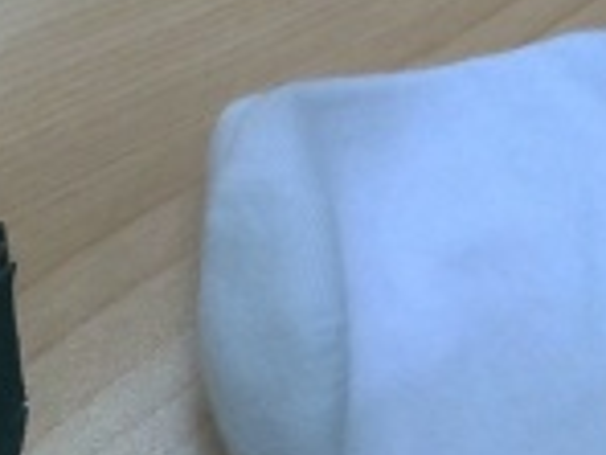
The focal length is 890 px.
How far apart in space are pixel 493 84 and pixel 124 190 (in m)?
0.07

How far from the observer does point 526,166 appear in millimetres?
165

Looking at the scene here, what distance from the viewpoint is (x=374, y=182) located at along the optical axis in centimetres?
15.7

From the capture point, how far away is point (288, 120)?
0.15m

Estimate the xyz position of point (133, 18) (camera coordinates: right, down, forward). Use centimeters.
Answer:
(-3.4, -4.2, 18.3)

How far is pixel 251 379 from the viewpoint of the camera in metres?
0.12

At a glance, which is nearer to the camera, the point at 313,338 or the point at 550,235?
the point at 313,338

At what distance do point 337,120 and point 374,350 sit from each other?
43 mm

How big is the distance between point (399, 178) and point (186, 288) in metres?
0.04

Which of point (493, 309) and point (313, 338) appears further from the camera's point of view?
point (493, 309)

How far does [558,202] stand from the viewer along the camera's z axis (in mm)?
161

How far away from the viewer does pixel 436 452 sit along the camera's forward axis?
0.426 feet

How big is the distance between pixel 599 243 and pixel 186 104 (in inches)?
3.16

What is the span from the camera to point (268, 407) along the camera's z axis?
122 millimetres

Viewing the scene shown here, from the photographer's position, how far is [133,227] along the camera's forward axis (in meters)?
0.15

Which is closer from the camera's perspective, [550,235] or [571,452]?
[571,452]

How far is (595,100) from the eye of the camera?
17.6 cm

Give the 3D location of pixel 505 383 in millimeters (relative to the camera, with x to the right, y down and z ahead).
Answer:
(32, 25, 140)

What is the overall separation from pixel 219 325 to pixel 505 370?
0.05m

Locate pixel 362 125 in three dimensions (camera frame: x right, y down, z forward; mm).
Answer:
(10, -18, 161)
